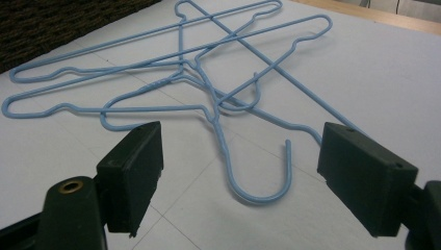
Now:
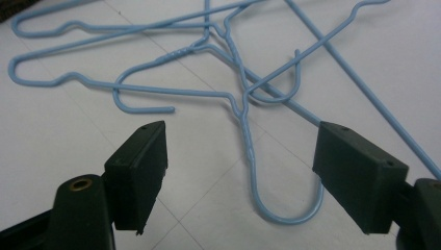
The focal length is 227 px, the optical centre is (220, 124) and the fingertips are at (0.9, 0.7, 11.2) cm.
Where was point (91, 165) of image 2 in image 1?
[78, 173]
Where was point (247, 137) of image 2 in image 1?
[220, 135]
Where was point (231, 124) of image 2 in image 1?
[206, 131]
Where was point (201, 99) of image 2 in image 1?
[179, 114]
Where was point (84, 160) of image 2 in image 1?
[71, 173]
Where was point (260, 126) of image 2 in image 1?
[232, 130]
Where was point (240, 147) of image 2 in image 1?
[216, 147]
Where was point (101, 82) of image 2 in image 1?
[90, 108]
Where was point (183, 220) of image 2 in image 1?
[167, 213]
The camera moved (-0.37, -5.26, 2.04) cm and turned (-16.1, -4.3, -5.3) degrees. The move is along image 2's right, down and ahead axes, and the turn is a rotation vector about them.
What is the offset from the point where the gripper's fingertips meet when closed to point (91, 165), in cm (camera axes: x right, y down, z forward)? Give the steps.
In image 1: (78, 173)
Lens distortion: small
Corrected for the turn = (78, 173) rotated by (16.1, 4.3, 5.3) degrees = (101, 96)
Parallax in y = 96 − 165 = -69 px
Pixels from centre = 96 − 124 = -28 px
Depth = (focal length × move down − pixels from centre × move ahead) ÷ parallax = (227 × (-5.26) − (-28) × 2.04) ÷ (-69) = (-1194.02 − (-57.12)) ÷ (-69) = -1136.9 ÷ (-69) = 16.5 cm
Right of the camera = (x − centre x) × depth ÷ focal length = (91 − 220) × 16.5 ÷ 227 = -9.4 cm
Down from the camera = (y − centre y) × depth ÷ focal length = (165 − 124) × 16.5 ÷ 227 = 3.0 cm
From the fingertips = (right, down, depth) − fingertips = (-9.4, 3.0, 16.5) − (0.9, 0.7, 11.2) = (-10.3, 2.3, 5.3) cm
Would the fingertips close on that exact spot? no
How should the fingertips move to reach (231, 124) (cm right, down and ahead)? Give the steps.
In image 1: (206, 131)
Lens distortion: small
Corrected for the turn = (206, 131) rotated by (16.1, 4.3, 5.3) degrees = (225, 66)
Parallax in y = 66 − 124 = -58 px
Pixels from centre = 66 − 124 = -58 px
Depth = (focal length × move down − pixels from centre × move ahead) ÷ parallax = (227 × (-5.26) − (-58) × 2.04) ÷ (-58) = (-1194.02 − (-118.32)) ÷ (-58) = -1075.7 ÷ (-58) = 18.5 cm
Right of the camera = (x − centre x) × depth ÷ focal length = (231 − 220) × 18.5 ÷ 227 = 0.9 cm
Down from the camera = (y − centre y) × depth ÷ focal length = (124 − 124) × 18.5 ÷ 227 = 0.0 cm
From the fingertips = (right, down, depth) − fingertips = (0.9, 0.0, 18.5) − (0.9, 0.7, 11.2) = (0.0, -0.7, 7.3) cm
Would the fingertips close on that exact spot? no
